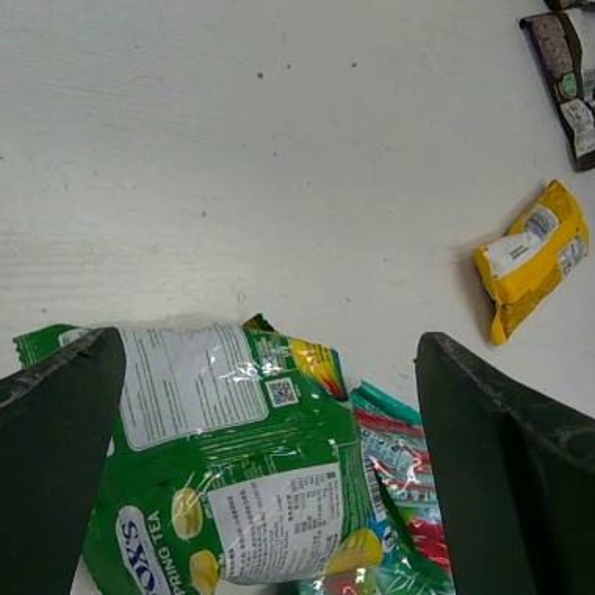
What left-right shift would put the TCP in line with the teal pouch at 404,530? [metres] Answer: 0.062 metres right
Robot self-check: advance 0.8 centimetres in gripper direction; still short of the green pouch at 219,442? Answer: yep
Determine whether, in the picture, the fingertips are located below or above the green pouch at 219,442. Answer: above
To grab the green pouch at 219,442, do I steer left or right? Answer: left
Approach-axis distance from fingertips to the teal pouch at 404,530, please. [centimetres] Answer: 1.2 centimetres
